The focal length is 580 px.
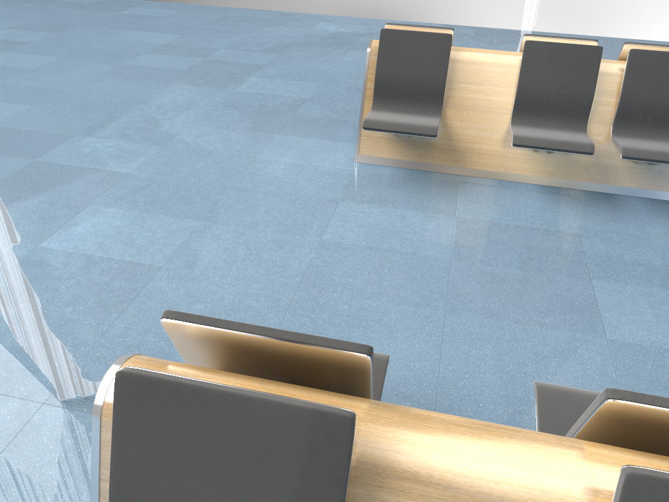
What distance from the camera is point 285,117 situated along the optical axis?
5.02 metres

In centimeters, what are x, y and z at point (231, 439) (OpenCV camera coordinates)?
(-20, 37, 113)

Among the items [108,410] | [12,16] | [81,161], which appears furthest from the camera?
[12,16]

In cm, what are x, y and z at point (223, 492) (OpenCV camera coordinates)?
(-22, 48, 115)

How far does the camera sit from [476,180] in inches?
160

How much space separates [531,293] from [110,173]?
2832mm

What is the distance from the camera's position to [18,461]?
2.01 meters

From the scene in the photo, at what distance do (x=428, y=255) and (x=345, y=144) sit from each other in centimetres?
165

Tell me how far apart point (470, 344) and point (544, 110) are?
6.70 feet

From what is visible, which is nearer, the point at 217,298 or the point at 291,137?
the point at 217,298

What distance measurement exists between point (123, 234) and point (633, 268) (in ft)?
9.34

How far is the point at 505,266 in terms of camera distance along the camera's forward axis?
10.3 ft

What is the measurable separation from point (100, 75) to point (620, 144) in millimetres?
4869

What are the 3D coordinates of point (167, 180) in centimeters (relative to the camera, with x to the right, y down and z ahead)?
(-112, -47, 390)

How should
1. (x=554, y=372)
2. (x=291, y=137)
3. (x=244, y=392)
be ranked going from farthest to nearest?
(x=291, y=137) → (x=554, y=372) → (x=244, y=392)

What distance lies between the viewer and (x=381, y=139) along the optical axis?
165 inches

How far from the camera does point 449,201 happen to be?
3.78m

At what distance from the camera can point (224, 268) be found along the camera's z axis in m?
3.04

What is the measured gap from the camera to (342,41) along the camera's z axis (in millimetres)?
7486

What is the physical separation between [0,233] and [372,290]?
1.68 metres

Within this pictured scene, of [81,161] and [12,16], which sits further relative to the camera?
[12,16]

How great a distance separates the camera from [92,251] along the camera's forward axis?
3.14 meters
